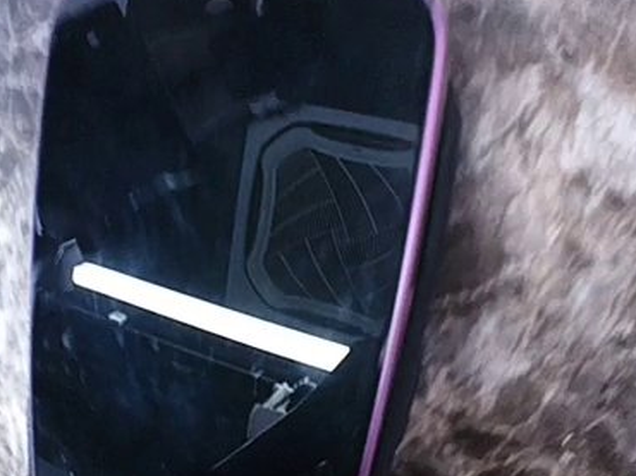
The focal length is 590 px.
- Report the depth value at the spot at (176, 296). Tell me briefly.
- I'd say 9 centimeters.
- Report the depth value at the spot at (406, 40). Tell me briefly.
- I'd say 8 centimeters.
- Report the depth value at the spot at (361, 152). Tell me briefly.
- I'd say 8 centimeters.
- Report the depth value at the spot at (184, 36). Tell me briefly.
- I'd say 9 centimeters.
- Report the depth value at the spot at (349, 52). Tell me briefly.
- I'd say 8 centimeters.
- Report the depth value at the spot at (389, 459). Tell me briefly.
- I'd say 9 centimeters.
